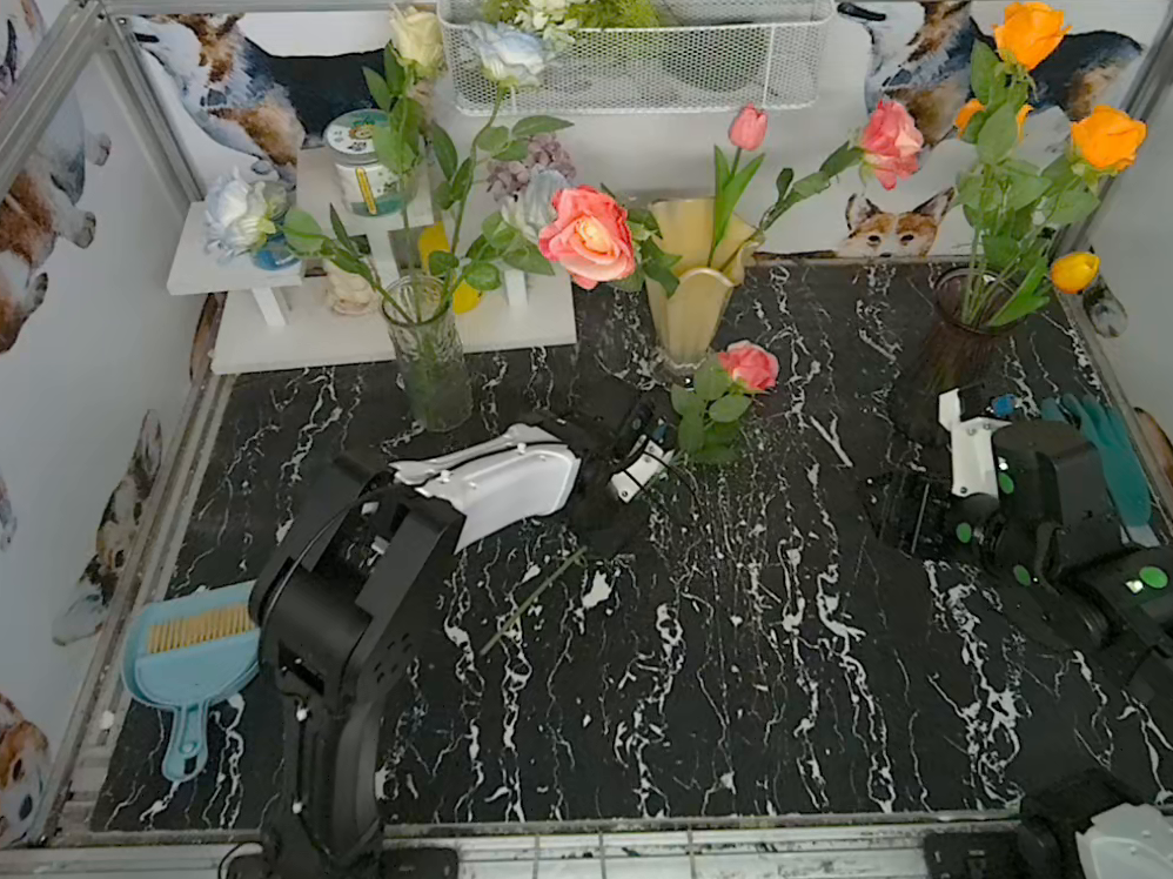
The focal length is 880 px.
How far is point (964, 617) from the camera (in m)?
0.916
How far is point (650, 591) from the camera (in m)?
0.933
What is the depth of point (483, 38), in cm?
80.3
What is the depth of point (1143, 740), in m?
0.831
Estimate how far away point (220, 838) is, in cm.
79.9
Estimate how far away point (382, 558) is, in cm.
56.7
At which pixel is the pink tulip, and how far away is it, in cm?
(746, 128), 90.5 cm
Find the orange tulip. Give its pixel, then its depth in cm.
(1072, 274), 80.7 cm
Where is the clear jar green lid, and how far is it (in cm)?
(363, 181), 93.3 cm
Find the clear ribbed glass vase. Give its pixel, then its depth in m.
(438, 388), 1.011 m
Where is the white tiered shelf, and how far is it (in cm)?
(367, 269), 91.6 cm
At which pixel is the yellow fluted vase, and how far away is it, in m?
(690, 320), 1.007 m
